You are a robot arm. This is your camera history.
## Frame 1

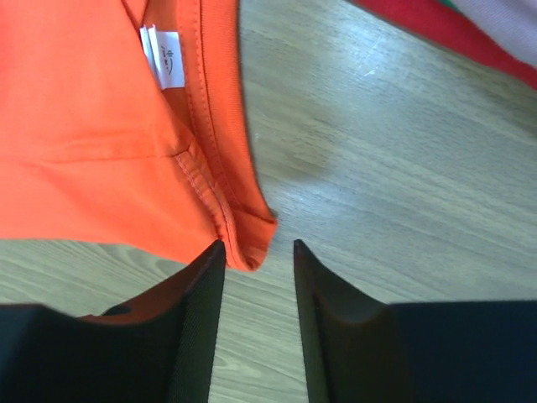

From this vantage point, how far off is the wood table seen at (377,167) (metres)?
0.183 meters
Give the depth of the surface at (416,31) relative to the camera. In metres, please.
0.148 meters
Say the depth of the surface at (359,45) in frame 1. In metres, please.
0.157 meters
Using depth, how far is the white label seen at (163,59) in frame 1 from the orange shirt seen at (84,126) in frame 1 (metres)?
0.060 meters
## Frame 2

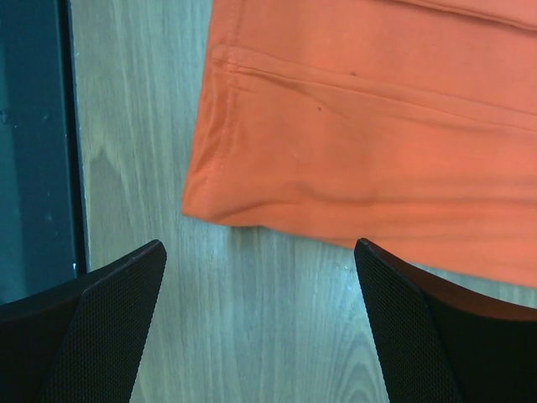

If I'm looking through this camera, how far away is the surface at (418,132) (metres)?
0.191 meters
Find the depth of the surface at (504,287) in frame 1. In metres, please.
0.211 meters
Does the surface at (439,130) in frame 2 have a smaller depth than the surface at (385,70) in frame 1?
no
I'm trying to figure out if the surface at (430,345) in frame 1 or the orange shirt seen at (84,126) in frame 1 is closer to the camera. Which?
the surface at (430,345) in frame 1
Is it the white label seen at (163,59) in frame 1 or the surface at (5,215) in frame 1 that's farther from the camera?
the surface at (5,215) in frame 1
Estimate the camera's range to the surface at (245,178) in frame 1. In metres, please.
0.187 meters
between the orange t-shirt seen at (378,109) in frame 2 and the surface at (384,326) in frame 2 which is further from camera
the orange t-shirt seen at (378,109) in frame 2
